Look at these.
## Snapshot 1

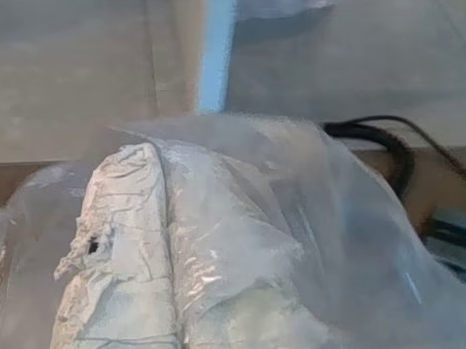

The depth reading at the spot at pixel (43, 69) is 115.9 centimeters.
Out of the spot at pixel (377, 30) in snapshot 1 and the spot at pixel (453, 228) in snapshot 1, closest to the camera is the spot at pixel (453, 228) in snapshot 1.
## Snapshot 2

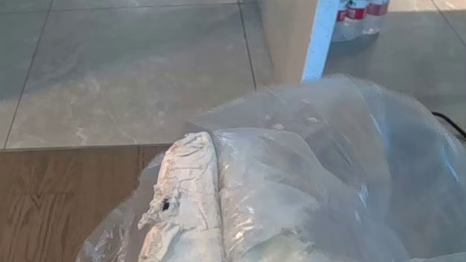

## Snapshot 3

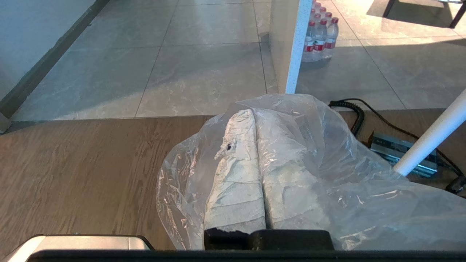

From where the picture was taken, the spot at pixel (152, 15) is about 173.4 centimeters away.
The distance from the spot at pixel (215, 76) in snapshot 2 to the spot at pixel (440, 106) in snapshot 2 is 55.8 centimeters.
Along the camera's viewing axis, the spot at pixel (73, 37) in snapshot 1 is 123.4 centimeters out.
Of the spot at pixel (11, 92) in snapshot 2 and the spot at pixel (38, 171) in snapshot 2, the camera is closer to the spot at pixel (38, 171) in snapshot 2.
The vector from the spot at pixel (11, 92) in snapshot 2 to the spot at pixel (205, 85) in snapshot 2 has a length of 50.4 centimeters.
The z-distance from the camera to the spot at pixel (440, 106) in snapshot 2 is 117.2 centimeters.
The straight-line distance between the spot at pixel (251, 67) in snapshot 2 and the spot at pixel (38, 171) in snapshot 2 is 61.7 centimeters.
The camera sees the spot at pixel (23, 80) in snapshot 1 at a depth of 113.5 centimeters.
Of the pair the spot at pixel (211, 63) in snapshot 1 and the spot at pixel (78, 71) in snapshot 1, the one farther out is the spot at pixel (78, 71) in snapshot 1.
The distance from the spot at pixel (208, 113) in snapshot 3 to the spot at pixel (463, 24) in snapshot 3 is 179.4 centimeters.
